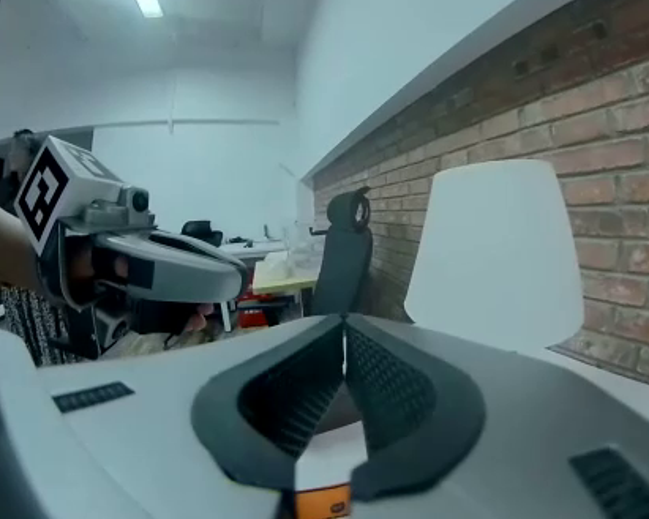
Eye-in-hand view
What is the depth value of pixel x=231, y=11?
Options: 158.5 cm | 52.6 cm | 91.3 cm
158.5 cm
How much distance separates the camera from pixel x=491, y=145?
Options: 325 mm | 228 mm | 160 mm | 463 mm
463 mm
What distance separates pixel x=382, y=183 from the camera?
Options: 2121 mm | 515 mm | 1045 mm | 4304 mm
1045 mm
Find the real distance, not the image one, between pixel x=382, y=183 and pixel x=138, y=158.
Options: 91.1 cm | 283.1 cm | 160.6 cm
283.1 cm
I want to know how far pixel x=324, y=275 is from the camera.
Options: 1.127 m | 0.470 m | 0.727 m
1.127 m
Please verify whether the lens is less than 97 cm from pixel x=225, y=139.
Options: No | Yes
No
